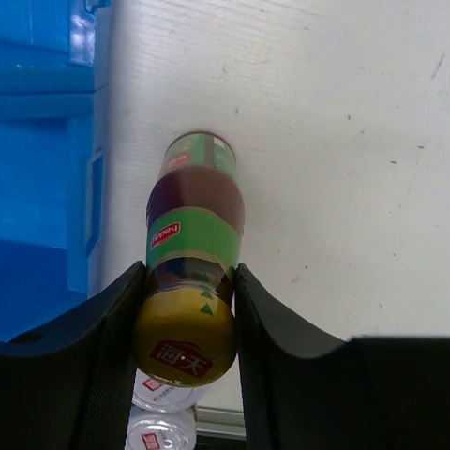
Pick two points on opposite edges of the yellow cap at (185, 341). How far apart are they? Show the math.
Real size ≈ 3.4 cm
Edges: (185, 287), (185, 386)
Apparent size = 386 - 287 = 99 px
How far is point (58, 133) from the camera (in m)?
0.265
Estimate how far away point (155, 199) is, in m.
0.181
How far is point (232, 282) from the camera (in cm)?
13.5
